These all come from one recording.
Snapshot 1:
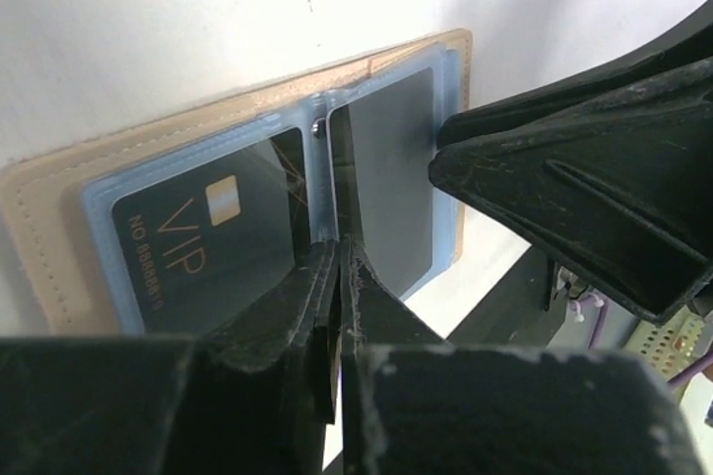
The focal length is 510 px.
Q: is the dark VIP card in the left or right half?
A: left
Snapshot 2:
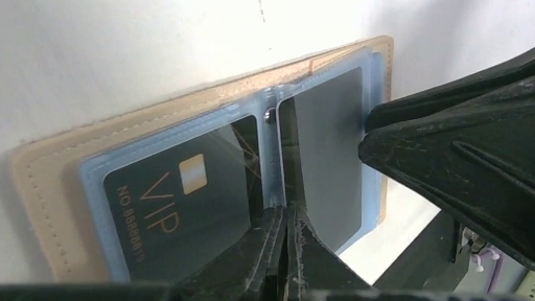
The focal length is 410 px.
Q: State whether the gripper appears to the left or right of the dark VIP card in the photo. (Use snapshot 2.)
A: right
